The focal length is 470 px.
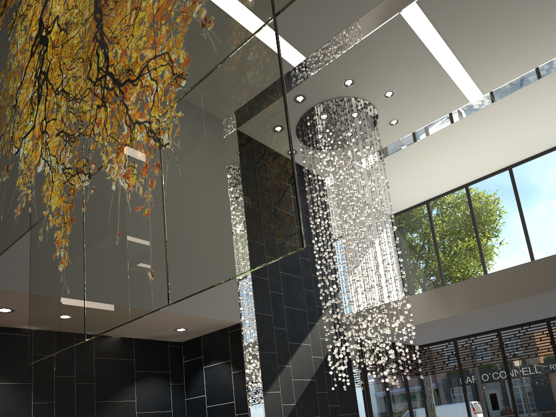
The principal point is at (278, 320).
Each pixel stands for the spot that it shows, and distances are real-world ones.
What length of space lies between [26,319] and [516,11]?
679cm

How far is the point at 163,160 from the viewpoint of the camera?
1306 millimetres

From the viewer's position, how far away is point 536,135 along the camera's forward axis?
328 inches

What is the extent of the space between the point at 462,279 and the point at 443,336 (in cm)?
134

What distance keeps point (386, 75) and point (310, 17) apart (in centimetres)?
154

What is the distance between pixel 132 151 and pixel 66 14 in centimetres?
96

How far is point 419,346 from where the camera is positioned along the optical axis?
10102 millimetres

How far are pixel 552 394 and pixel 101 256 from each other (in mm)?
8941

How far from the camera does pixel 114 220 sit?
4.77 ft

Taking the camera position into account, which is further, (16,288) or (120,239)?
(16,288)

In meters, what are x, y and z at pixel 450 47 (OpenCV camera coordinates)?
(2.25, -3.57, 6.12)

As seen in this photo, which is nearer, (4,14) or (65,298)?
(65,298)

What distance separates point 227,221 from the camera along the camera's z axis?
1.10m

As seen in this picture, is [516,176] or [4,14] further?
[516,176]

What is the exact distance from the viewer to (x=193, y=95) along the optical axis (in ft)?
4.08

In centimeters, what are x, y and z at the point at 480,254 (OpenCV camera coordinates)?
(410, -135, 946)

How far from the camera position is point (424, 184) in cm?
966

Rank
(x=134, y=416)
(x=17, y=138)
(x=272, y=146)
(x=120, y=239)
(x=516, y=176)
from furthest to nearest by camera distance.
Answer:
(x=516, y=176), (x=134, y=416), (x=17, y=138), (x=120, y=239), (x=272, y=146)

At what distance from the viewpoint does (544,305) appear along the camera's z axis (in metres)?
7.37

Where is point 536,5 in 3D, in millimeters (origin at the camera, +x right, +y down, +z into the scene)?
(3102, -3787, 5614)

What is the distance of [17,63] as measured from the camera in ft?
7.37

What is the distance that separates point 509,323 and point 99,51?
28.0 ft

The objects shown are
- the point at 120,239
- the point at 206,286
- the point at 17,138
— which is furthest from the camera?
the point at 17,138
